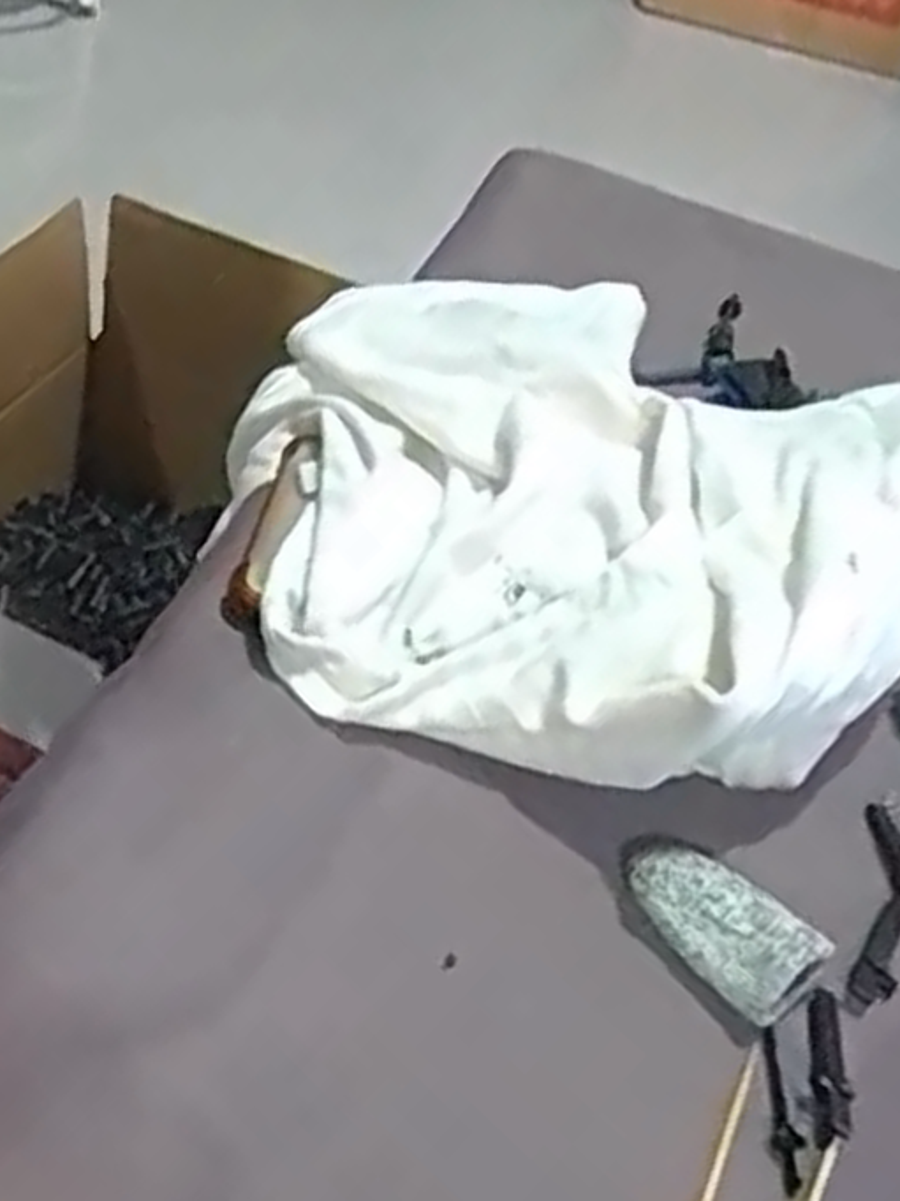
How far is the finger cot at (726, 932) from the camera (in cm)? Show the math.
Edge pixels: (624, 848), (807, 994)
True size ≈ 5.5 cm
Size in the image = √((807 − 624)² + (994 − 848)²) = 234 px
Focal length ≈ 1380 px
Distance = focal length × true size ÷ size in the image = 1380 × 5.5 ÷ 234 = 32.4 cm
